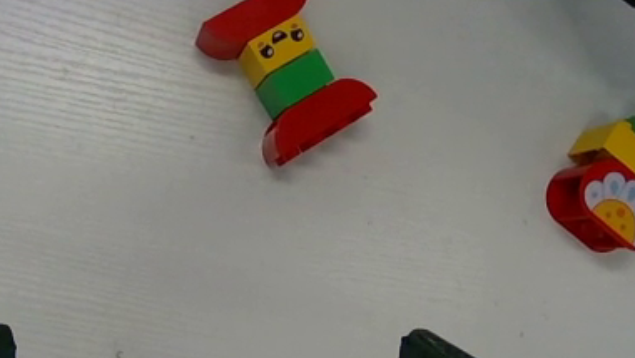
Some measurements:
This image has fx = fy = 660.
[request] Which sideways direction should the gripper take to stay clear of the green brick at pixel x=308, y=72?
[reply] left
[request] The location of the green brick at pixel x=308, y=72: how do I move the yellow-orange lego at pixel x=271, y=51 there, using the camera's left/right, up/down and forward/back? Answer in meters. Positive means right and up and forward.
[reply] (+0.02, -0.01, +0.00)
